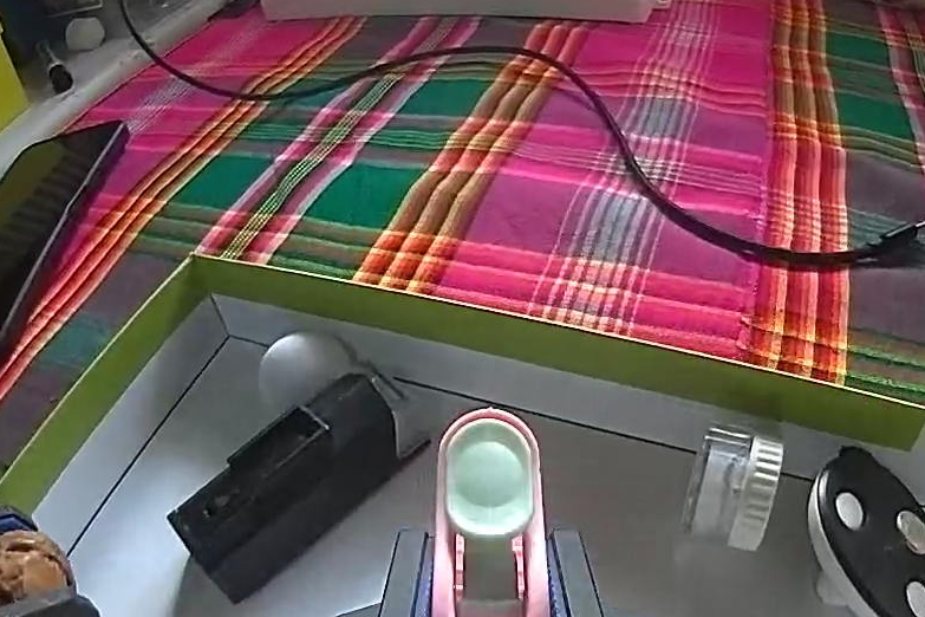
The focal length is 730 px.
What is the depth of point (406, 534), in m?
0.116
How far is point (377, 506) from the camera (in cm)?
17.8
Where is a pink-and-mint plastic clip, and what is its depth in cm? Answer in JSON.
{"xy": [488, 497], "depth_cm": 11.4}
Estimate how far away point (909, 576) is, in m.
0.128
